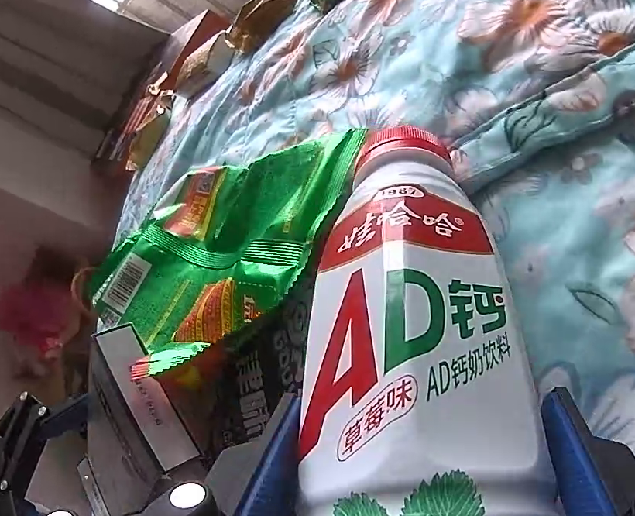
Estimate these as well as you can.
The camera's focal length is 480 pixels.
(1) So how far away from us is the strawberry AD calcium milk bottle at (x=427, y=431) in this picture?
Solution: 3.4 inches
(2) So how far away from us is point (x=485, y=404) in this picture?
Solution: 3.6 inches
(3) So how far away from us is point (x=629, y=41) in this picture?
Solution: 5.6 inches
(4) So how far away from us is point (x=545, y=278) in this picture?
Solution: 6.0 inches
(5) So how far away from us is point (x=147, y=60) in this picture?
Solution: 54.8 inches
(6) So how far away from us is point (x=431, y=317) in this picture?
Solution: 4.1 inches
